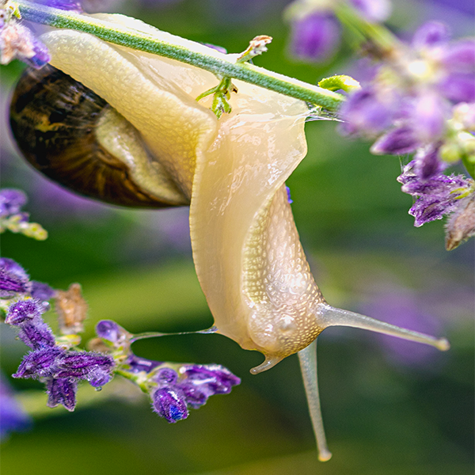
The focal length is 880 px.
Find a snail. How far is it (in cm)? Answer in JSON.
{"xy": [197, 176], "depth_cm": 11.3}
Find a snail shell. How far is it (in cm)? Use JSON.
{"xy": [85, 142], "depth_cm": 12.1}
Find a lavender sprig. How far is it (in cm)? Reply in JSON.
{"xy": [165, 375], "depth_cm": 11.0}
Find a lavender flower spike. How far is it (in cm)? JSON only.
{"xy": [55, 357], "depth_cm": 10.2}
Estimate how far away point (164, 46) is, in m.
0.09
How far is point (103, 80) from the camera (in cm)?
11.2
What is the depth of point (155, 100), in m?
0.11
